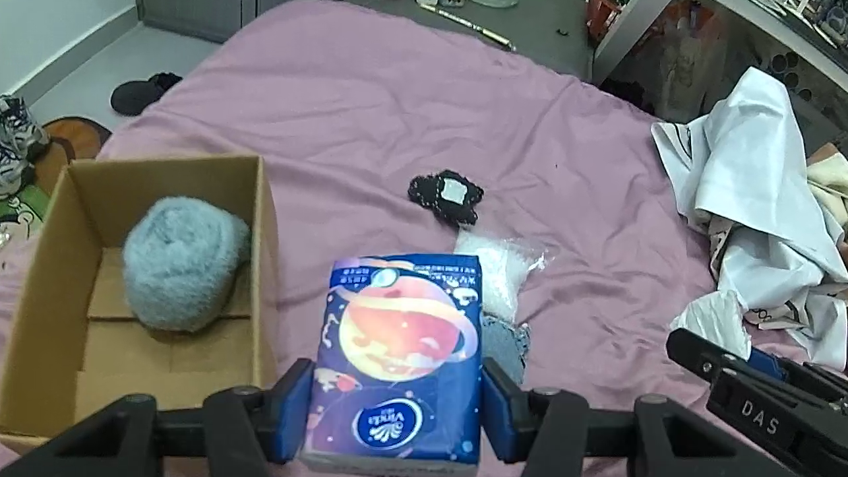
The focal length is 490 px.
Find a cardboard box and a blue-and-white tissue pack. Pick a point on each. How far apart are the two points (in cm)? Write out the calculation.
Cardboard box: pixel (78, 352), depth: about 30.1 cm
Blue-and-white tissue pack: pixel (396, 376), depth: about 13.1 cm
Difference across the image: about 23.7 cm
Depth difference = 30.1 - 13.1 = 17.0 cm
Straight-line distance = sqrt(difference across the image^2 + depth difference^2) = sqrt(23.7^2 + 17.0^2) = 29.2 cm
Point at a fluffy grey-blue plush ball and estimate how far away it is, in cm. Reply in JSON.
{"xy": [184, 251], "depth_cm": 29.5}
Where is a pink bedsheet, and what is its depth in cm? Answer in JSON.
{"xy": [353, 102], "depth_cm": 51.3}
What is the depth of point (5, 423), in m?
0.194
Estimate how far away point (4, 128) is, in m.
0.902
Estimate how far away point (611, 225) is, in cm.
46.1
